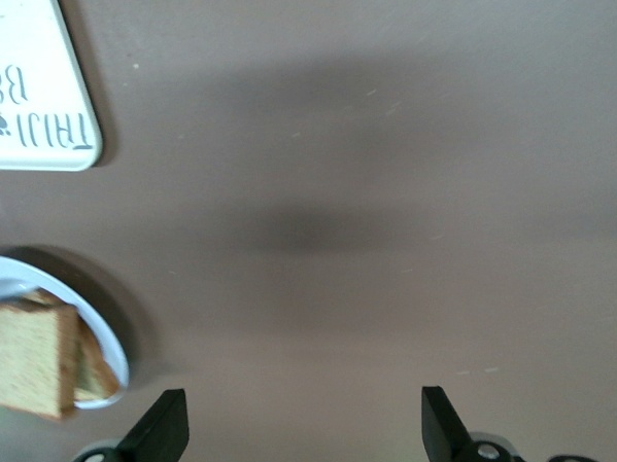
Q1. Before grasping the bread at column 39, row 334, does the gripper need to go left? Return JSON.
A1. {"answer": true}

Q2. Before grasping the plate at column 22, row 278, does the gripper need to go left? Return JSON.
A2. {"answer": true}

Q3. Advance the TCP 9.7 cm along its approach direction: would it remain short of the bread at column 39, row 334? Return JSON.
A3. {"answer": true}

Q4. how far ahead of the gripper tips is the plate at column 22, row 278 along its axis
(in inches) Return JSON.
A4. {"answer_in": 9.8}

